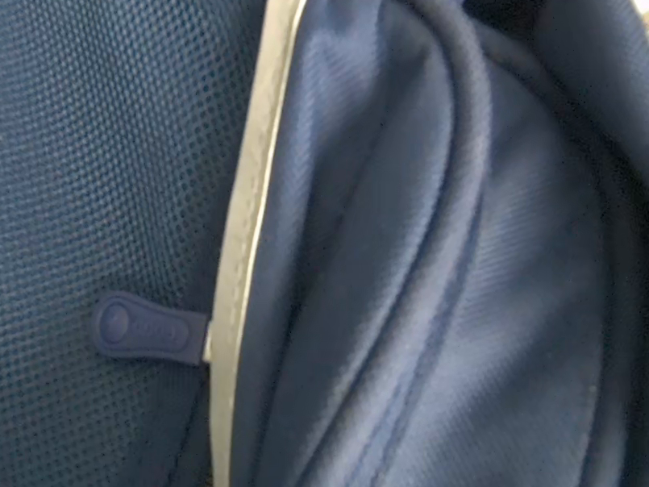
What's the z-distance of pixel (48, 291) from the camera? Measure in centimetres.
approximately 10.1 centimetres
Range to pixel (617, 440)? Measure in centimetres.
approximately 8.9 centimetres
Depth reading at pixel (602, 77)? Measure in centimetres.
approximately 10.2 centimetres
What's the distance from my viewpoint to pixel (508, 160)? Measure in centimetres.
approximately 9.9 centimetres
Tell me which of pixel (547, 28) and pixel (507, 484) sits nearer to the lens.
pixel (507, 484)
Not the pixel distance, the real one: how far is pixel (617, 440) from pixel (633, 151)? Measure in centimetres.
approximately 4.3 centimetres
